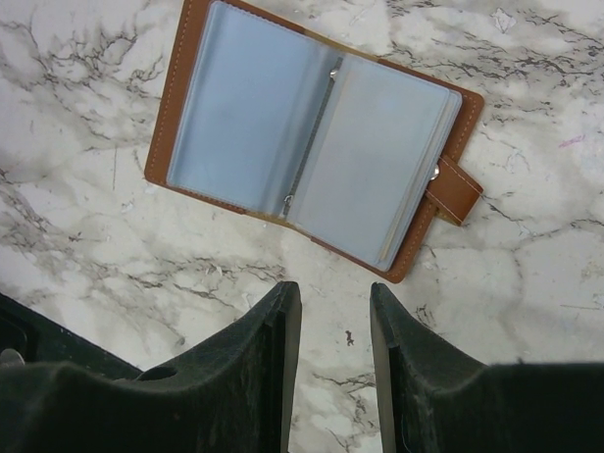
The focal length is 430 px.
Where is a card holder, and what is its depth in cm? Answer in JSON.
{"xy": [307, 134], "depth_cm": 22.8}
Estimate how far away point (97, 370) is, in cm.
32.6
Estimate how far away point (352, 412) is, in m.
0.257
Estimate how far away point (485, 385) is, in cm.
3.4
